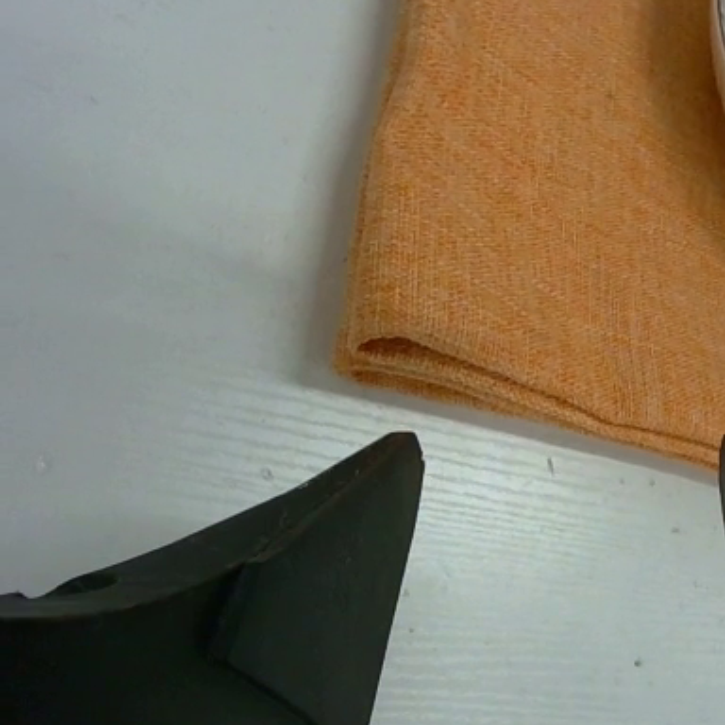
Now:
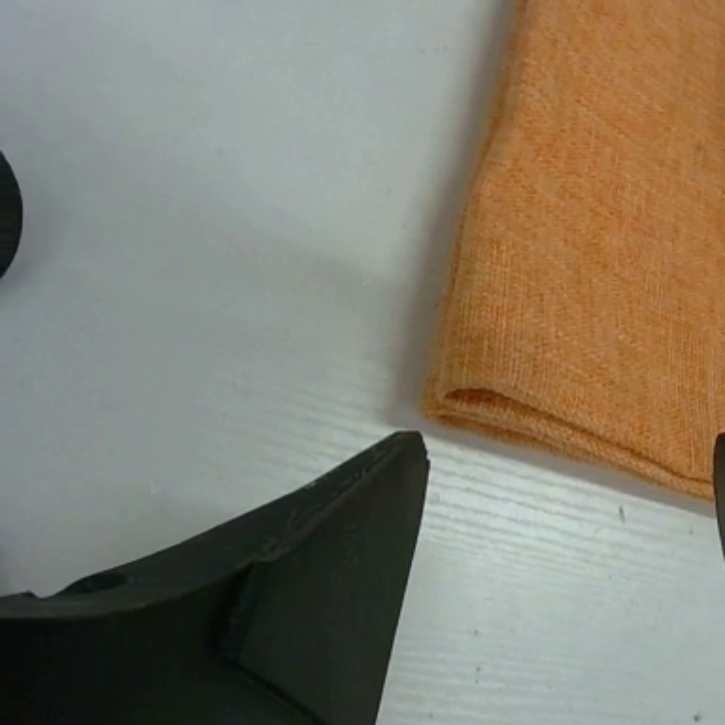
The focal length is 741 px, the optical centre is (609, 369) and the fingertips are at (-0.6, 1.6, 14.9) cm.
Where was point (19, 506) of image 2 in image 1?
out of view
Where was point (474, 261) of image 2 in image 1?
[381, 208]
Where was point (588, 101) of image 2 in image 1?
[493, 47]
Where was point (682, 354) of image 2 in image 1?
[603, 301]
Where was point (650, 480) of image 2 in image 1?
[577, 429]
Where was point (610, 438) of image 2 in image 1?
[534, 387]
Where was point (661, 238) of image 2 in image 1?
[576, 187]
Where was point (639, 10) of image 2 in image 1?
out of view
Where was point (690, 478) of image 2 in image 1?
[617, 425]
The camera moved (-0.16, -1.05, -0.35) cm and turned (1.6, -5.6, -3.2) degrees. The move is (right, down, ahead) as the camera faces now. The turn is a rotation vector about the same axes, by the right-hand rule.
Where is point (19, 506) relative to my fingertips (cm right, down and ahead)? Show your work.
Same point in image 1: out of view, so can't triangulate
Depth: about 16.9 cm
Right of the camera: about -13.6 cm
Down from the camera: about 3.2 cm
From the fingertips = (right, down, depth) - fingertips = (-13.6, 3.2, 16.9) - (-0.6, 1.6, 14.9) = (-13.0, 1.6, 2.0) cm
Would closing now pinch that exact spot? no
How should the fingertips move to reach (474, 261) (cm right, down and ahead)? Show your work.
Same point in image 1: (381, 208)
Lens distortion: small
Corrected for the turn = (381, 208) rotated by (-1.6, 5.6, 3.2) degrees = (468, 223)
Disparity in y = 223 - 261 = -38 px
Pixels from centre = 223 - 369 = -146 px
Depth = (focal length * move down - pixels from centre * move ahead) / disparity = (741 * (-1.05) - (-146) * (-0.35)) / (-38) = (-778.05 - 51.1) / (-38) = -829.15 / (-38) = 21.8 cm
Right of the camera = (x - centre x) * depth / focal length = (474 - 609) * 21.8 / 741 = -4.0 cm
Down from the camera = (y - centre y) * depth / focal length = (261 - 369) * 21.8 / 741 = -3.2 cm
From the fingertips = (right, down, depth) - fingertips = (-4.0, -3.2, 21.8) - (-0.6, 1.6, 14.9) = (-3.4, -4.8, 6.9) cm
Would closing now pinch that exact spot? no
